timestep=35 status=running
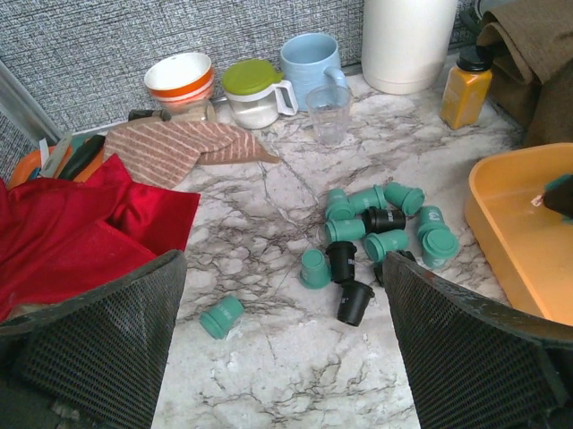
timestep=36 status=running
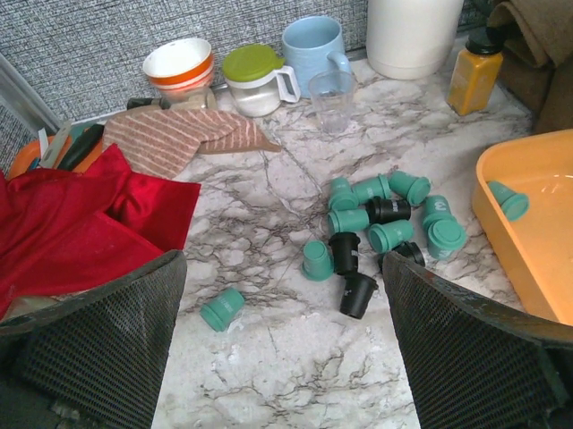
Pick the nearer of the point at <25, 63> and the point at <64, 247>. The point at <64, 247>.
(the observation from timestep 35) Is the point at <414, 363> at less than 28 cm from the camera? Yep.
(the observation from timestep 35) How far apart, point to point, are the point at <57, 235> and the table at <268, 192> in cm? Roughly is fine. ~30 cm.
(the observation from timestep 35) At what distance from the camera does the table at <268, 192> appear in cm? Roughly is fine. ~50 cm.
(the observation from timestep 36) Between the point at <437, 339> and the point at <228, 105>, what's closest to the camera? The point at <437, 339>.
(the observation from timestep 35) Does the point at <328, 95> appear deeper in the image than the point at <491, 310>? Yep.
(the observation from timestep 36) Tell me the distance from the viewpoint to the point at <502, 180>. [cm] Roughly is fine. ~42 cm.
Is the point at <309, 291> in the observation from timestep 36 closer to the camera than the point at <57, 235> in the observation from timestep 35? Yep.
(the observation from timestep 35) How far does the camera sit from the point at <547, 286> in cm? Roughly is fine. ~36 cm.
